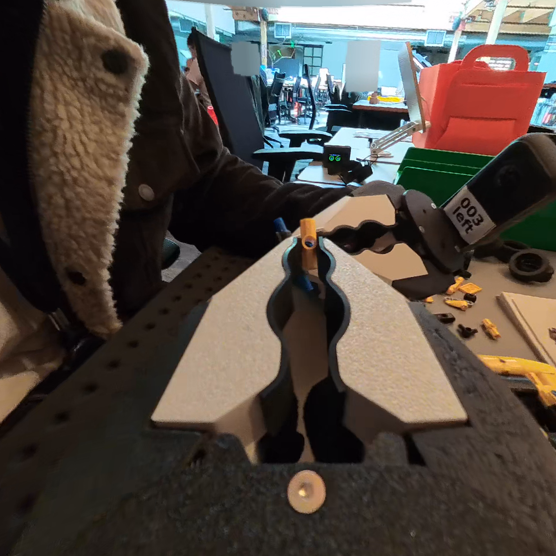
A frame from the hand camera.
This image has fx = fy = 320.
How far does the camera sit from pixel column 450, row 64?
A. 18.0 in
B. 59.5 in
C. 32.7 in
C.
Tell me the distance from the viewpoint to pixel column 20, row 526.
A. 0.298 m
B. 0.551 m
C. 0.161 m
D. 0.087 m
C.
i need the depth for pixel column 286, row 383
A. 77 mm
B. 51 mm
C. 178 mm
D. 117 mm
A.
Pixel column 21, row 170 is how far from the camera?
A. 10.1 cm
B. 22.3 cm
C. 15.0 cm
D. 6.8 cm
B.
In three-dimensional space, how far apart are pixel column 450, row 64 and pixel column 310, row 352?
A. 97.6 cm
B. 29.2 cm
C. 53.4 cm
A.
